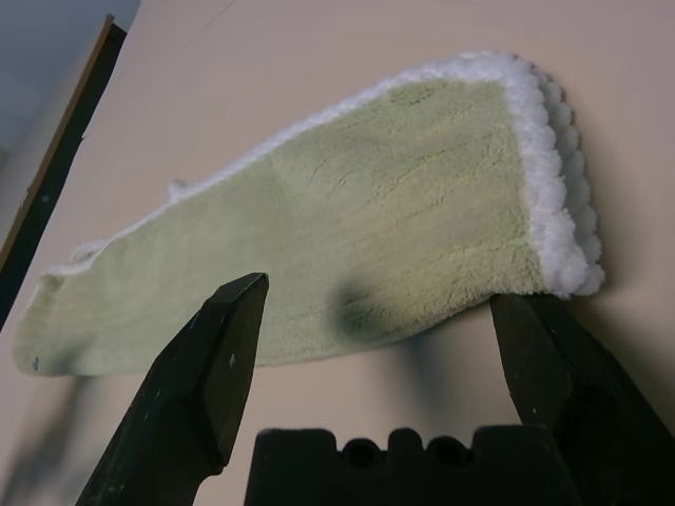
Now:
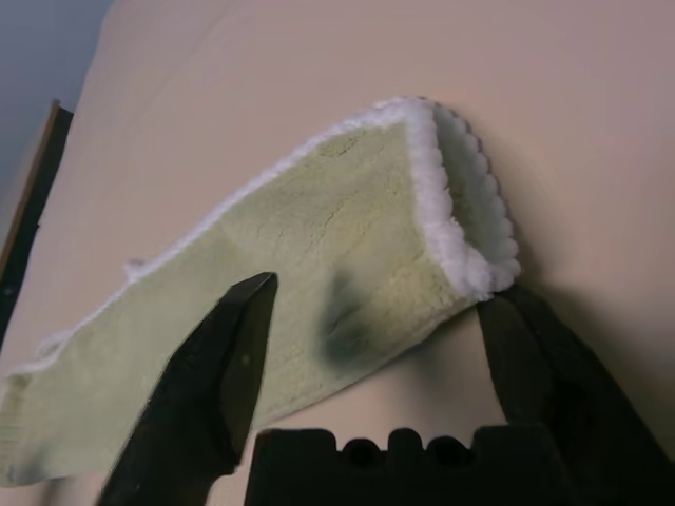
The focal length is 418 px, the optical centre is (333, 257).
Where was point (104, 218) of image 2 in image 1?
[151, 139]
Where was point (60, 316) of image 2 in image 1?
[97, 228]
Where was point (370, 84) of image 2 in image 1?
[458, 39]
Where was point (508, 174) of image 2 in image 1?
[597, 151]
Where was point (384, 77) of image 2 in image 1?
[475, 33]
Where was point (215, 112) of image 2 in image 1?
[282, 47]
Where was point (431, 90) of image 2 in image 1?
[526, 53]
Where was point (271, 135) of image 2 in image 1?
[340, 78]
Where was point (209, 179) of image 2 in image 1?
[267, 114]
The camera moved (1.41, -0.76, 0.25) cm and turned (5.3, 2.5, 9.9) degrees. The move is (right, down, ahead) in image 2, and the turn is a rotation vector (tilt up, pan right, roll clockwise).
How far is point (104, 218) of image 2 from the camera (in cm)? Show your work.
In image 1: (151, 139)
Lens distortion: small
Corrected for the turn = (151, 139) rotated by (-5.3, -2.5, -9.9) degrees = (118, 212)
Parallax in x = 118 − 104 = 14 px
Pixels from centre = 118 − 333 = -215 px
Depth = (focal length × move right − pixels from centre × move ahead) ÷ parallax = (418 × 1.41 − (-215) × 0.25) ÷ 14 = (589.38 − (-53.75)) ÷ 14 = 643.13 ÷ 14 = 45.9 cm
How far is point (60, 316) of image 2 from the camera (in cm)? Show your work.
In image 1: (97, 228)
Lens distortion: small
Corrected for the turn = (97, 228) rotated by (-5.3, -2.5, -9.9) degrees = (74, 310)
Parallax in x = 74 − 60 = 14 px
Pixels from centre = 74 − 333 = -259 px
Depth = (focal length × move right − pixels from centre × move ahead) ÷ parallax = (418 × 1.41 − (-259) × 0.25) ÷ 14 = (589.38 − (-64.75)) ÷ 14 = 654.13 ÷ 14 = 46.7 cm
